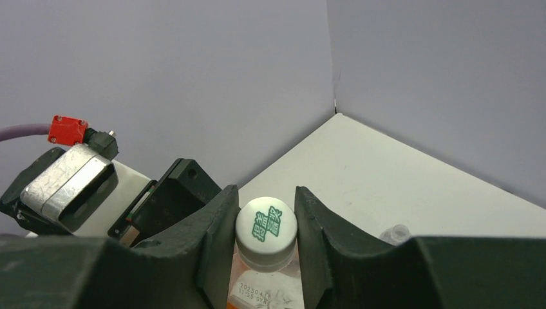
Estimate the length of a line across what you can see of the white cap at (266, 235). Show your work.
Real size: about 3.4 cm
Endpoints: (266, 197), (266, 271)
Apparent size = 271 - 197 = 74 px
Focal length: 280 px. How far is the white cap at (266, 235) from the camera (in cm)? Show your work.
Depth = focal length * real size / apparent size = 280 * 3.4 / 74 = 12.9 cm
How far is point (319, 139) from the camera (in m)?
0.968
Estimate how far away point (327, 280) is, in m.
0.066
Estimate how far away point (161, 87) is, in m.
0.593
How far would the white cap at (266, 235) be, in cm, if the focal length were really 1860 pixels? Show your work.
Depth = focal length * real size / apparent size = 1860 * 3.4 / 74 = 85.5 cm
